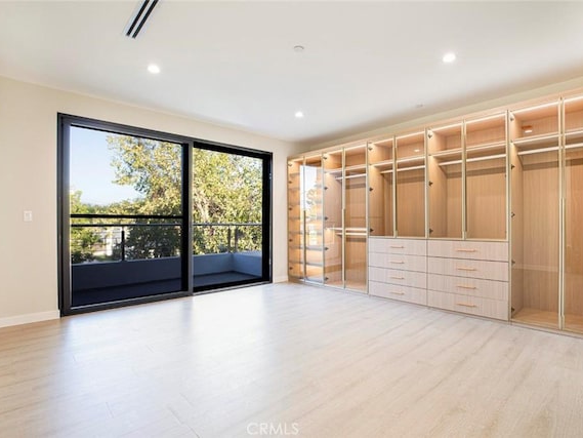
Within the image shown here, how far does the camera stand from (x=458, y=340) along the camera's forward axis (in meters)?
3.10

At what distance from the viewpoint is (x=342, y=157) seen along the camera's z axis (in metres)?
5.49

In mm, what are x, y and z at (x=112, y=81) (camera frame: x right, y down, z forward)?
(-2075, -1593, 3709)

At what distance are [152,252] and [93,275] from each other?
982 millimetres

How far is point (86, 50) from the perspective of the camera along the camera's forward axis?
3.04 meters

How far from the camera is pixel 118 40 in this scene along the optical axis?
9.37 feet

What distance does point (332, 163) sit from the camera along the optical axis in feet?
18.9

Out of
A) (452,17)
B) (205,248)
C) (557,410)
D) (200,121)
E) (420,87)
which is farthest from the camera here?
(205,248)

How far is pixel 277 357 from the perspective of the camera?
2.74 meters

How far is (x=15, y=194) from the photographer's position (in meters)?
3.73

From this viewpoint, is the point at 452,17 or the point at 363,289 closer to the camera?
the point at 452,17

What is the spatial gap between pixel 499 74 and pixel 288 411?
3878 millimetres

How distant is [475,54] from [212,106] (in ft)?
10.7

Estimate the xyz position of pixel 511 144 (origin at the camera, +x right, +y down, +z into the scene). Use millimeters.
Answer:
(2651, -896, 3661)

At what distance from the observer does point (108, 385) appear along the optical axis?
2323mm

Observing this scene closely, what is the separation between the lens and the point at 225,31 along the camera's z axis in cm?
268

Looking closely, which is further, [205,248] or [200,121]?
[205,248]

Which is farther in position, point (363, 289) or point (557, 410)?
point (363, 289)

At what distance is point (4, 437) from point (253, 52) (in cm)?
328

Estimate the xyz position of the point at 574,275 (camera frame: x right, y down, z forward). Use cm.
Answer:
(310, 62, 331)

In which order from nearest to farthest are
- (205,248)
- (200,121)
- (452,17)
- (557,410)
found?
(557,410) → (452,17) → (200,121) → (205,248)

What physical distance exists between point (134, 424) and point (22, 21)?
3.17 m

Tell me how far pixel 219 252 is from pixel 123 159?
2.60 meters
